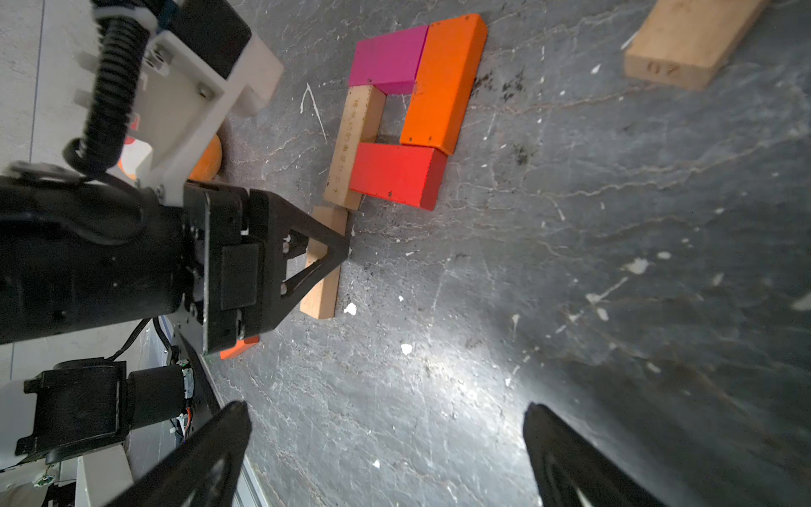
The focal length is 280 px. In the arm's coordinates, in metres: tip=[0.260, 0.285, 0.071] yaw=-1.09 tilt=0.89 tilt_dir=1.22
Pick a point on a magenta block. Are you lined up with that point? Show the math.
Magenta block: pixel (389, 60)
Spot straight below the gripper: (472, 377)
Offset right in the image ≈ -0.037 m
Offset up in the image ≈ 0.173 m
Image right, in the arm's axes = (cos(yaw), sin(yaw)) = (cos(-1.09), sin(-1.09)) = (0.462, -0.887)
Image up, in the arm's axes = (-sin(yaw), cos(yaw)) = (0.887, 0.462)
Move = offset right × image right + offset up × image up = -0.037 × (0.462, -0.887) + 0.173 × (0.887, 0.462) = (0.136, 0.113) m
New position = tip + move = (0.260, 0.285) + (0.136, 0.113) = (0.396, 0.398) m
Distance to move = √(0.136² + 0.113²) = 0.177 m
Lined up (within 0.02 m)? 0.177 ≥ 0.02, so no
